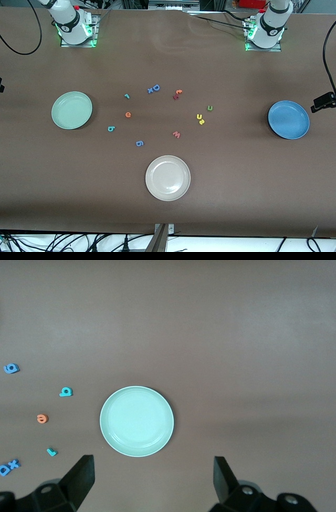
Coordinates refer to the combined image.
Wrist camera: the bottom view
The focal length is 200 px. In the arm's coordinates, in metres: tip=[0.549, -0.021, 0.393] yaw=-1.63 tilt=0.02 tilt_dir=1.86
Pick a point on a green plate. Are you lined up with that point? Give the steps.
Green plate: pixel (136, 420)
Going straight down, the gripper lands at: (166, 390)
Offset right in the image ≈ -0.083 m
Offset up in the image ≈ -0.083 m
Image right, in the arm's axes = (cos(yaw), sin(yaw)) = (cos(-1.63), sin(-1.63)) = (-0.059, -0.998)
Image up, in the arm's axes = (-sin(yaw), cos(yaw)) = (0.998, -0.059)
Move = offset right × image right + offset up × image up = -0.083 × (-0.059, -0.998) + (-0.083) × (0.998, -0.059) = (-0.078, 0.088) m
Goal = tip + move = (0.549, -0.021) + (-0.078, 0.088) = (0.471, 0.067) m
Distance to move = √((-0.078)² + 0.088²) = 0.118 m
Lined up (within 0.02 m)? 0.118 ≥ 0.02, so no
